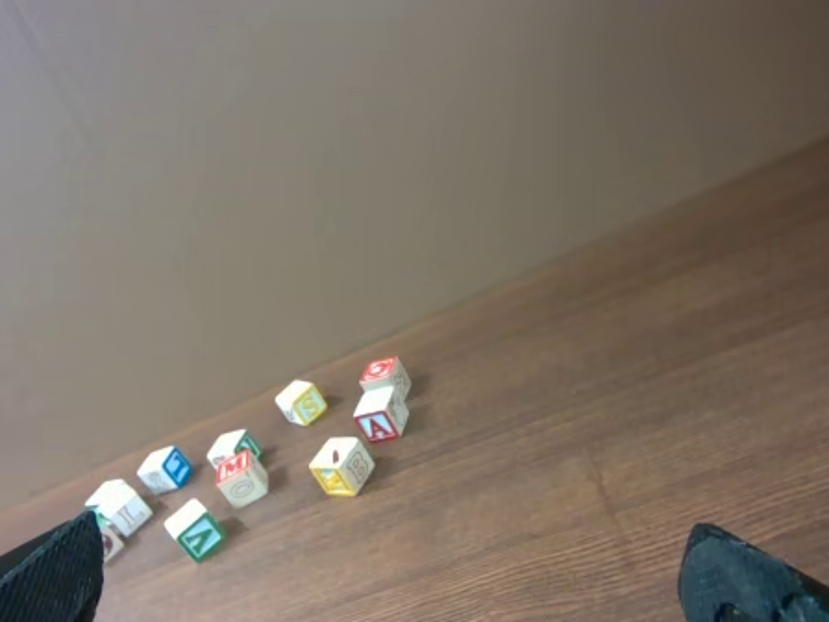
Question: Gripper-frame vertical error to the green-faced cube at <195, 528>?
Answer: Down: 24.5 cm.

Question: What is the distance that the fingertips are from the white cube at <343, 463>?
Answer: 33.3 cm.

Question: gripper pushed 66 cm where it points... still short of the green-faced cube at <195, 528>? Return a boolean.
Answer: False

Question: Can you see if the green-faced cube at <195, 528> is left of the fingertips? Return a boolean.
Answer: True

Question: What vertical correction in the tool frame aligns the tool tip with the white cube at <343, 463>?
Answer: Down: 18.7 cm.

